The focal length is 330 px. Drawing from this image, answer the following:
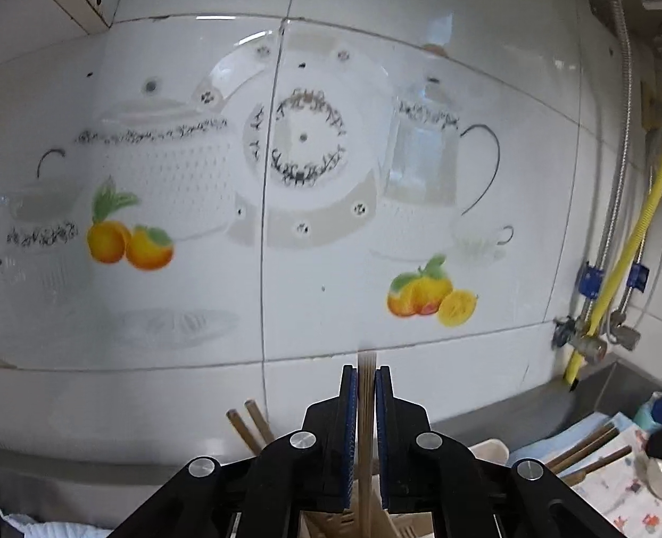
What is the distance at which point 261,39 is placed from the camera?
0.174 metres

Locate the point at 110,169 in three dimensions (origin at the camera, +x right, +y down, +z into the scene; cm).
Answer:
(-14.3, -6.6, 17.0)

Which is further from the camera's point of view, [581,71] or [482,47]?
[581,71]

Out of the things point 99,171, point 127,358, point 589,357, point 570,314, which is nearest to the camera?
point 99,171

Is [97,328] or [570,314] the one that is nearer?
[97,328]

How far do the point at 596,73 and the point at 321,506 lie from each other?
1.660 ft

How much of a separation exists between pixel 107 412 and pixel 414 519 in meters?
0.265

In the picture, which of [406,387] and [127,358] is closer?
[127,358]

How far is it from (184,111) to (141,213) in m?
0.069

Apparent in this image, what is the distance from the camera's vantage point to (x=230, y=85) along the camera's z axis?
17.9 cm

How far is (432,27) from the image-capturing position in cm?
20.0

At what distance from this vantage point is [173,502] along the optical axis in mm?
54

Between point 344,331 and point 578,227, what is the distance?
12.42 inches

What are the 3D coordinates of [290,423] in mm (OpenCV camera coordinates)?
(-39, 136, 269)

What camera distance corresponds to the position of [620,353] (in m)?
0.447

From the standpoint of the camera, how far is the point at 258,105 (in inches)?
7.42

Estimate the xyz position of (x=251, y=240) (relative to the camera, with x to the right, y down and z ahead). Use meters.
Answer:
(-0.053, -0.019, 0.215)

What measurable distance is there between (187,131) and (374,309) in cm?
19.1

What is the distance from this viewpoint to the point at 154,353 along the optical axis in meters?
0.214

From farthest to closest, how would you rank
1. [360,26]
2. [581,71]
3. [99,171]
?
1. [581,71]
2. [360,26]
3. [99,171]

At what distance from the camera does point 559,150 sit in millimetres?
274

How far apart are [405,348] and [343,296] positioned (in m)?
0.083

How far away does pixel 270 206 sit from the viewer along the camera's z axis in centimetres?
21.2
